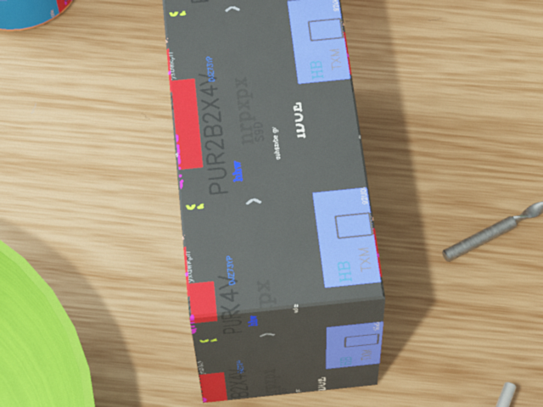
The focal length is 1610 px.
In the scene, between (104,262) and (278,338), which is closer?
(278,338)

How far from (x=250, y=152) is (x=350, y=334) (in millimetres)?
69

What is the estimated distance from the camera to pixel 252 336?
52.2 cm

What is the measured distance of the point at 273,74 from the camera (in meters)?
0.548

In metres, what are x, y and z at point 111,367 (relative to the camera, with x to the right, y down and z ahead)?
(-0.057, 0.059, 0.577)

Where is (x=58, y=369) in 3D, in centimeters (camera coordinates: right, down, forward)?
(-7.1, 5.5, 53.4)

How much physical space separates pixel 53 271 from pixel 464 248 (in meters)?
0.152

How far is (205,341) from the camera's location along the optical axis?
1.713 ft

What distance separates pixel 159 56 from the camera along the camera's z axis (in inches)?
25.23

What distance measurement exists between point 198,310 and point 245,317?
0.050 ft

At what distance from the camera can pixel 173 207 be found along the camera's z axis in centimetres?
60.8

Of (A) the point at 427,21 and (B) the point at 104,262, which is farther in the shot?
(A) the point at 427,21

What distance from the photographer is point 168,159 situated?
618 mm

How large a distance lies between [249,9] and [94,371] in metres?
0.140

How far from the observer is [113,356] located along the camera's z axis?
0.579 meters

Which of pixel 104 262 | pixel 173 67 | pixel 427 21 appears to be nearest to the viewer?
pixel 173 67

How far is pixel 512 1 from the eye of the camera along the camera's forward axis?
65.0 cm

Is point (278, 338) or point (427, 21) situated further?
point (427, 21)

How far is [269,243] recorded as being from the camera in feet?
1.696

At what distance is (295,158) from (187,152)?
1.41 inches

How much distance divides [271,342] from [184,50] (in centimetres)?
10.6

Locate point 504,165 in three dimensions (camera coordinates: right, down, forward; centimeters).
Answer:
(8.9, -1.4, 61.3)

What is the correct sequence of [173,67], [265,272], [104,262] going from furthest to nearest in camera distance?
[104,262] > [173,67] > [265,272]
